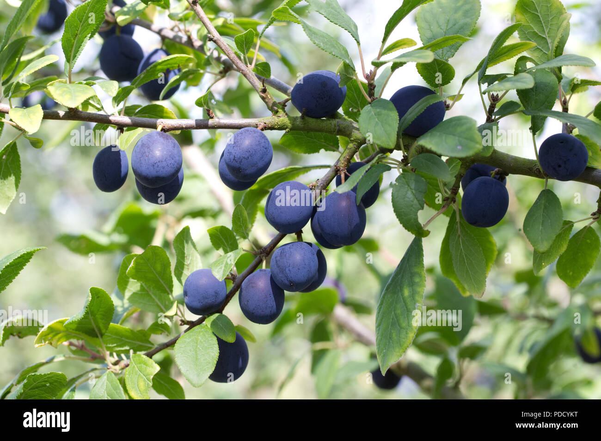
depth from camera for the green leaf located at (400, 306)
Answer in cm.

I'd say 33.1 centimeters.

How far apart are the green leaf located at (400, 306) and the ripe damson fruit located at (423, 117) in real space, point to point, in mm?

About 92 millimeters apart.

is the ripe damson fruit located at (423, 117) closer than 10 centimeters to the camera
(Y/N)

N

